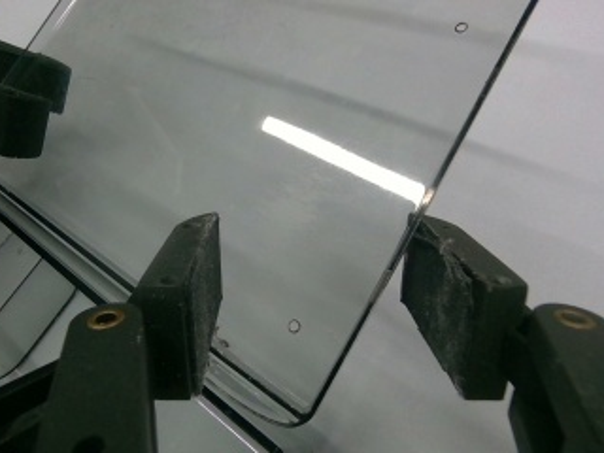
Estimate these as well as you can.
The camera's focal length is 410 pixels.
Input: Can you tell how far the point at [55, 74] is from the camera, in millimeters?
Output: 179 millimeters
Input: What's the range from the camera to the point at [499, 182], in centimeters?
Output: 14.8 centimeters
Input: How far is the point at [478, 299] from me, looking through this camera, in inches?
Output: 2.8 inches
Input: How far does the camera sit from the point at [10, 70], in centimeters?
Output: 17.3 centimeters
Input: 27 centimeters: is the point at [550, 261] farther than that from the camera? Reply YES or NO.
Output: NO
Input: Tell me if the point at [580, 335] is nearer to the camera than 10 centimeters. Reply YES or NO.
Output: YES
